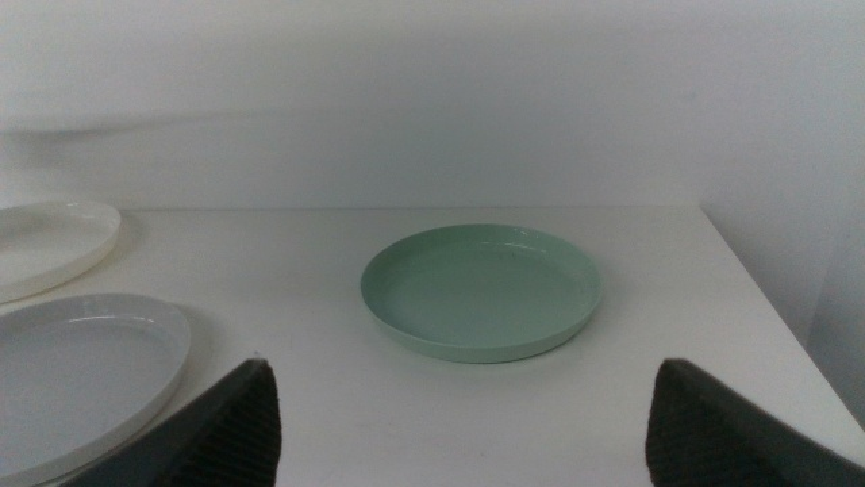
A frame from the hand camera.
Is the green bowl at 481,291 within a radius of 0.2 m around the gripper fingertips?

no

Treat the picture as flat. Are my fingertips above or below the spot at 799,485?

above

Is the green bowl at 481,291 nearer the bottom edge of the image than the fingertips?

no

